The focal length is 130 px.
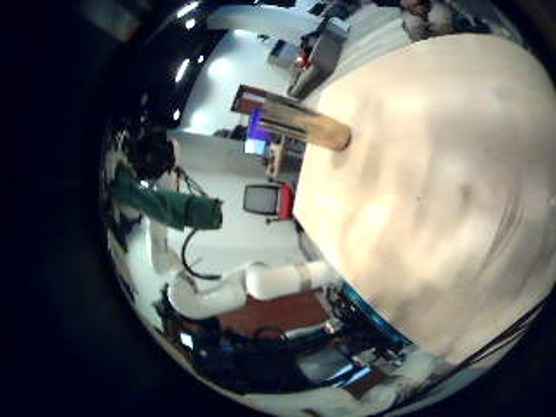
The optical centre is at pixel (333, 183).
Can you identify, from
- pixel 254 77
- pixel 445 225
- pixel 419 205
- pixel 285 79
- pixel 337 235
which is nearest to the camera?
pixel 445 225

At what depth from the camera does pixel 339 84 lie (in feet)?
1.74

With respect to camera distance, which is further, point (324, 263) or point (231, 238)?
point (231, 238)

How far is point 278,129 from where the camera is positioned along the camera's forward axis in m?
0.32

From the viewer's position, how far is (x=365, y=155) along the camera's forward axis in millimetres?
356

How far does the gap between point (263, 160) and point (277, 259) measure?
5.521ft

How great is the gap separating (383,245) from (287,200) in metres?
1.56

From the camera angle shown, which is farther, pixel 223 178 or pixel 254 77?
pixel 254 77

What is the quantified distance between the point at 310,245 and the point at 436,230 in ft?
6.83

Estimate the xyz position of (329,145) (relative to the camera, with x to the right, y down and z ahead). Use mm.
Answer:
(-16, -122, 404)

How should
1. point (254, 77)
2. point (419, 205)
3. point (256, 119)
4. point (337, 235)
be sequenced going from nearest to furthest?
point (419, 205) < point (337, 235) < point (256, 119) < point (254, 77)

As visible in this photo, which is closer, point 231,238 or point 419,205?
point 419,205

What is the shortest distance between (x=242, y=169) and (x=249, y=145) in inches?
22.04

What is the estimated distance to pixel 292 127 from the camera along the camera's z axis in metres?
0.32

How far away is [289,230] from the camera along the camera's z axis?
2398mm

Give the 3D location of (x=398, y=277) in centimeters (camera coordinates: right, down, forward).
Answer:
(13.9, 20.2, 22.3)

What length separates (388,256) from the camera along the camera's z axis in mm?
256

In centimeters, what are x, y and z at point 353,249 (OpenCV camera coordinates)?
(5.5, 18.7, 34.3)

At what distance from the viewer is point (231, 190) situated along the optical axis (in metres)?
1.97

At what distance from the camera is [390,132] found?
0.30m

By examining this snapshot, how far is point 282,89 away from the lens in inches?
133.73

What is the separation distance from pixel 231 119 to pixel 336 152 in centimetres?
400.8

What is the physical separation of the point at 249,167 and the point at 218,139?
81.3 cm
